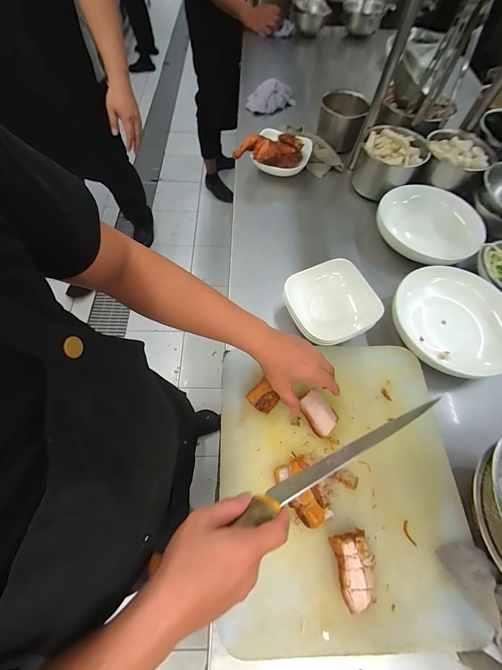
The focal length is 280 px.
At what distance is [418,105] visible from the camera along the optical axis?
2.257 ft

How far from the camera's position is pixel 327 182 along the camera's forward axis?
772mm

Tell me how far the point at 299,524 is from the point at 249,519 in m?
0.149

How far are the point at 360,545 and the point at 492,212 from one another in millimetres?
714

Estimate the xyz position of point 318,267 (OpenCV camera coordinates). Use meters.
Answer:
(0.127, -0.127, 0.531)

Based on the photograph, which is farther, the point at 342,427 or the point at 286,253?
the point at 286,253

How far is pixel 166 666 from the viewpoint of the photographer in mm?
905

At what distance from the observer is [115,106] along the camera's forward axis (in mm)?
798

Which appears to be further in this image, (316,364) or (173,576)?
(316,364)

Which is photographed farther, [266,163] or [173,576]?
[266,163]

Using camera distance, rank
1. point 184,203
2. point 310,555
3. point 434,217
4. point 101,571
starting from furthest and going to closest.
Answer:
point 184,203 → point 434,217 → point 310,555 → point 101,571

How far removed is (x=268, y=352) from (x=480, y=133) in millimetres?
834

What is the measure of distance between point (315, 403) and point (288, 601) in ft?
0.799

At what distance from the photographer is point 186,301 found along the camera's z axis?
362 millimetres

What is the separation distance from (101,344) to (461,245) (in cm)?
76.9

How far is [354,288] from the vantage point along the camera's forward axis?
1.689 ft

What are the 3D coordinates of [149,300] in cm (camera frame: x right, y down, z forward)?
(-13.0, -4.3, 35.8)

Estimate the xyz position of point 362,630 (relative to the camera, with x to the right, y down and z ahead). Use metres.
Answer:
(0.132, 0.352, 0.336)

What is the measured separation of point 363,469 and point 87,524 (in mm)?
361

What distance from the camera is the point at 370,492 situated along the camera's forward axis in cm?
40.3

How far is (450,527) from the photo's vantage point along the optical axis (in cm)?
38.4

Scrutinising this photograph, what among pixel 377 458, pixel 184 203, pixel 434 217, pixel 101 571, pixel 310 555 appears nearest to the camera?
pixel 101 571

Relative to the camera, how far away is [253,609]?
0.340m
